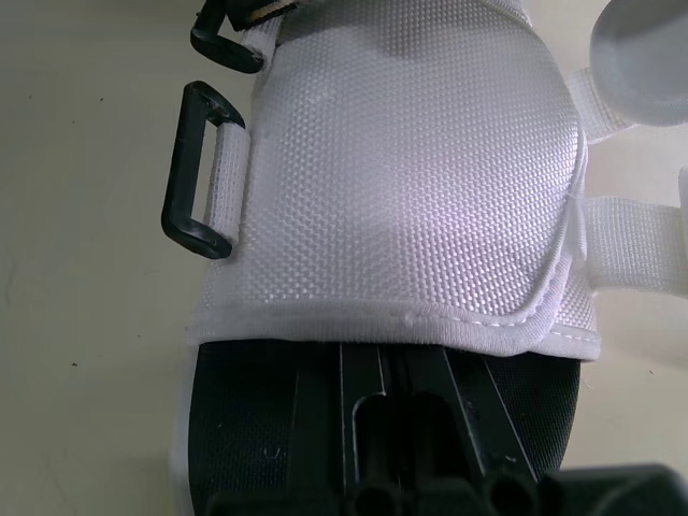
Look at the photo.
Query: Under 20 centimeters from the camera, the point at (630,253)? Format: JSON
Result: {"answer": true}
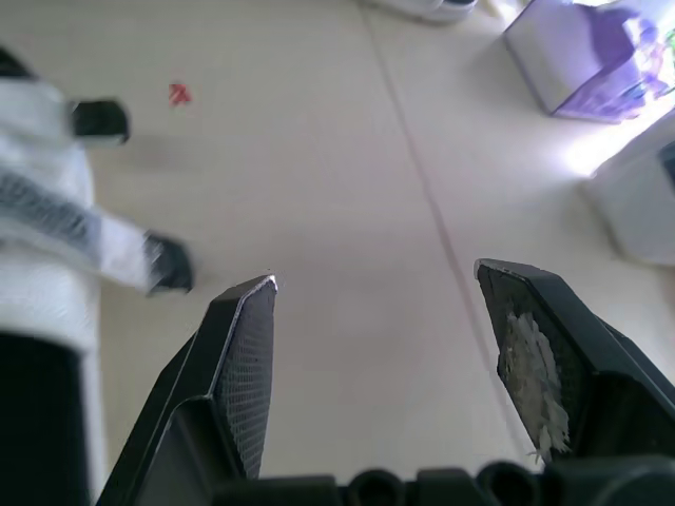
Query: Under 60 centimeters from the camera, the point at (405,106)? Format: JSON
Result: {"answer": true}
